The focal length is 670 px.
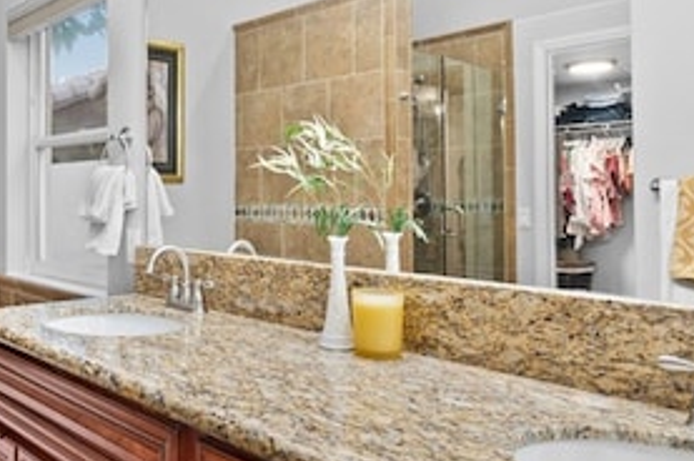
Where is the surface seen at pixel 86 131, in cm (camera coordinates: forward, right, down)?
(249, -103, -39)

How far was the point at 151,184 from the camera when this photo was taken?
6.68ft

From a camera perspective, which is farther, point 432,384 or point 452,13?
point 452,13

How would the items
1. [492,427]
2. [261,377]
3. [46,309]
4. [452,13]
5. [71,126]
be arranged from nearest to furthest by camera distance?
[492,427] < [261,377] < [452,13] < [46,309] < [71,126]

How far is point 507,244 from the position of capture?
52.4 inches

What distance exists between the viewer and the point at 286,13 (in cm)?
168

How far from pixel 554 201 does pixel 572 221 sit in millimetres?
47

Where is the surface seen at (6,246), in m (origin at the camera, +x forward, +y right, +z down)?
(2.77, -1.52, 0.08)

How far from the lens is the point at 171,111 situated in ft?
6.53

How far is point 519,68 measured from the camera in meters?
1.31

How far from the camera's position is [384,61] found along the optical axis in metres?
1.49

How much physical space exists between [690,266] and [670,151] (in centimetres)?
18

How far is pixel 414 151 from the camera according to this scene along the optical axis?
146 cm

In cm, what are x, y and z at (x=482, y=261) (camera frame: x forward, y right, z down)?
(136, 24, 6)

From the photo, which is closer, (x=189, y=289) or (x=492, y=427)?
(x=492, y=427)

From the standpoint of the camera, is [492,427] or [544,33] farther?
[544,33]

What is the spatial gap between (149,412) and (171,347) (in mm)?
283

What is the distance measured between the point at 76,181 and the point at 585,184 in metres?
2.00

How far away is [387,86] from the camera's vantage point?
1499 mm

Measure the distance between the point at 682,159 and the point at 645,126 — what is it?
74mm

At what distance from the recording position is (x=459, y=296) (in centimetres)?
137

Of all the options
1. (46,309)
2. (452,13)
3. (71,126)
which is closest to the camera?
(452,13)

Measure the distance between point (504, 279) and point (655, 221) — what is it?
258mm
